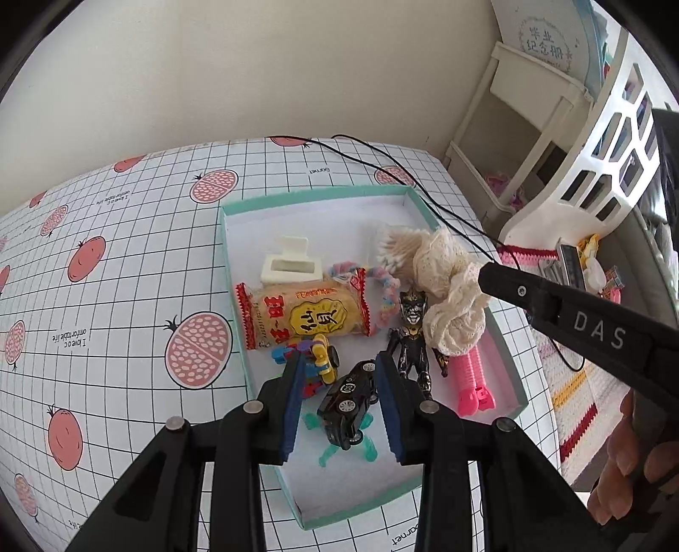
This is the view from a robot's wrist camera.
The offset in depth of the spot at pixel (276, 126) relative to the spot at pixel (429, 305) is nineteen centimetres.
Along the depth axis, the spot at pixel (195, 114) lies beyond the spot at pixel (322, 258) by eight centimetres.
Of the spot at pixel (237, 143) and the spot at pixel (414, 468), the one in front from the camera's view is the spot at pixel (414, 468).
